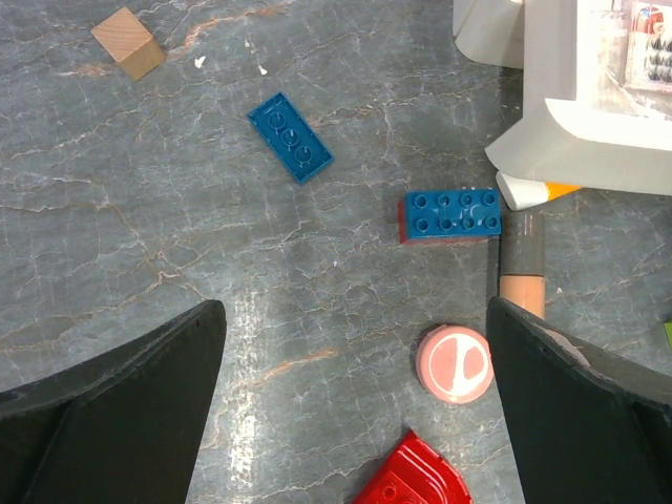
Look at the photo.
- L/R offset to the wooden cube at column 122, row 34 from the tips?
(A) 16 centimetres left
(B) 16 centimetres right
- (A) 16 centimetres left
- Can you tell me the distance from the gripper's fingers to the pink disc?
(A) 19 centimetres
(B) 10 centimetres
(C) 37 centimetres
(D) 5 centimetres
- (A) 19 centimetres
- How far does the hand need to go straight ahead to be even with the wooden cube at column 122, row 34?
(A) 36 centimetres
(B) 23 centimetres
- (B) 23 centimetres
